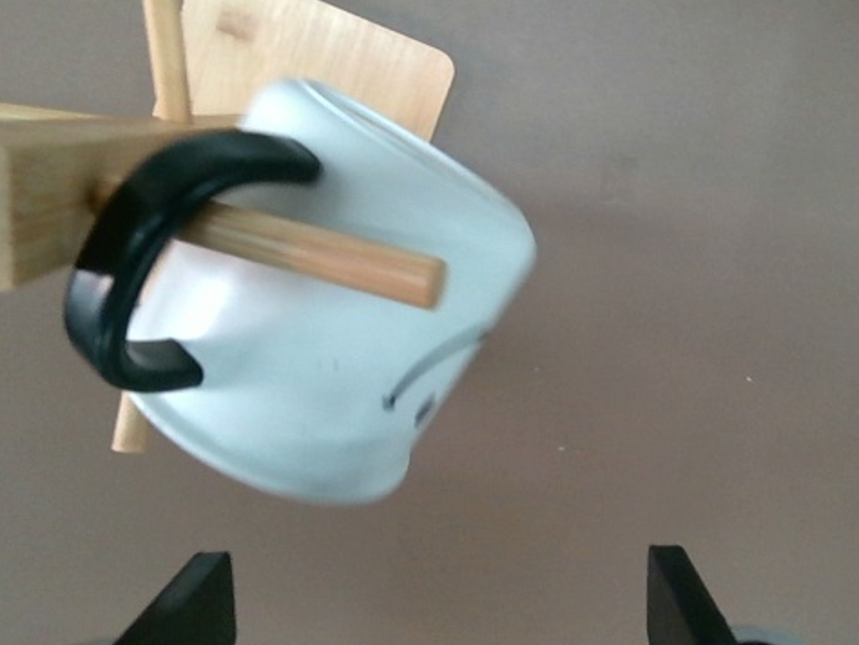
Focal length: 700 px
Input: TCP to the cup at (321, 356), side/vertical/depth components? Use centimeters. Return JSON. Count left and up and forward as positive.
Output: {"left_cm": 2.8, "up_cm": 5.0, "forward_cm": 0.0}
